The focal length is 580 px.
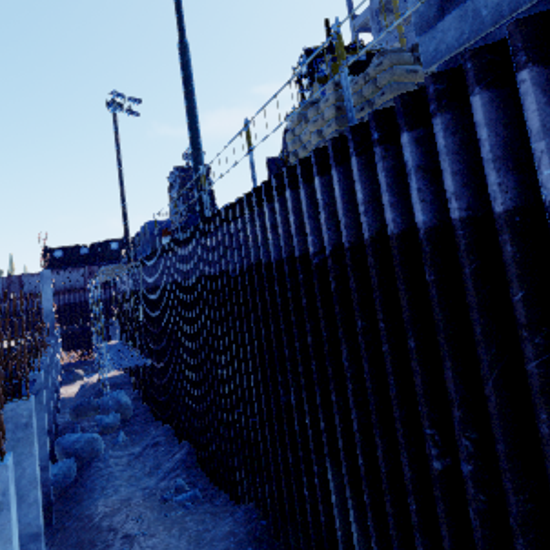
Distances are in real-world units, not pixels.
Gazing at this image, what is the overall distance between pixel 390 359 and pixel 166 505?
33.4 feet

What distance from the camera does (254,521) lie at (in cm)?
1127

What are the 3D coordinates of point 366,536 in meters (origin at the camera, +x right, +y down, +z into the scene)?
(1.07, 2.98, 7.51)

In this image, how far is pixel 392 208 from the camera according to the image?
5.65m

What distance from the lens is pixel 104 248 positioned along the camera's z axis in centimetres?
6509

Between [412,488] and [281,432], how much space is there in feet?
13.0

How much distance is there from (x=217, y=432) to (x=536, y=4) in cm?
1176

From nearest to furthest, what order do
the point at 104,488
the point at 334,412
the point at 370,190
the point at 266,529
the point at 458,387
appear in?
the point at 458,387, the point at 370,190, the point at 334,412, the point at 266,529, the point at 104,488

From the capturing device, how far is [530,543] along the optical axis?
471 cm

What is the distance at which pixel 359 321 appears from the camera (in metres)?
6.63

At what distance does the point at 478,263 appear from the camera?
4.69 m

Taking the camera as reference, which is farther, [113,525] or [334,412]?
[113,525]

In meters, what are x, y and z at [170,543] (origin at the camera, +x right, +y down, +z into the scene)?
(-1.97, 4.86, 11.77)

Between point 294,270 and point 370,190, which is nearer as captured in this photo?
point 370,190

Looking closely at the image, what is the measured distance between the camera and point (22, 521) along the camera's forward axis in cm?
1183

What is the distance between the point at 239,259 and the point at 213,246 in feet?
6.56

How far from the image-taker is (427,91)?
4807 millimetres

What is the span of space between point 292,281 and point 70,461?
14.6 m

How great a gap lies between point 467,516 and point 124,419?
22.5m

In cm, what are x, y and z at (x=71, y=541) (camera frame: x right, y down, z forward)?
(-482, 612, 1480)

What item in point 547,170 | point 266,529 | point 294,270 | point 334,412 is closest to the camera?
point 547,170

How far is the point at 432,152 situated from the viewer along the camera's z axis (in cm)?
510

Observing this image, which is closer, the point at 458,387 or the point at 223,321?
the point at 458,387
